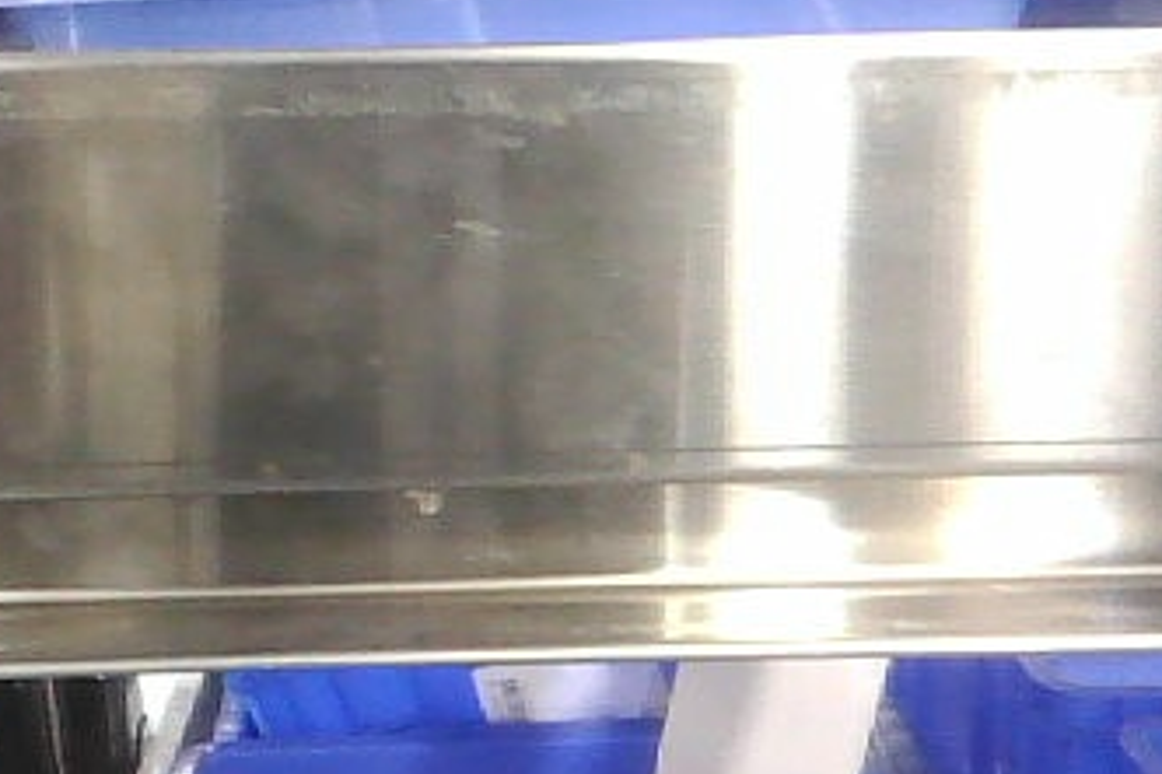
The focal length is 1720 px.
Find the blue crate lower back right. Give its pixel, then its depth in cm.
(1037, 737), 100.4 cm
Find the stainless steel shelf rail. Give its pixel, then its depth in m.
(698, 344), 0.269 m
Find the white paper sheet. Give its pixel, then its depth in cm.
(761, 765), 84.9 cm
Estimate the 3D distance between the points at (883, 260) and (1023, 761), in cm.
82.4
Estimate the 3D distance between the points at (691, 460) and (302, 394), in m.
0.062
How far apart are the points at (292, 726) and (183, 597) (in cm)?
63.2
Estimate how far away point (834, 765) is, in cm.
83.2
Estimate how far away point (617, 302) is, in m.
0.267
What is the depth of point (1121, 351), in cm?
27.1
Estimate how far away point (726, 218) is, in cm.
26.3
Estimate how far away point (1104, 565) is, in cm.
31.3
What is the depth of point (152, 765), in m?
1.215
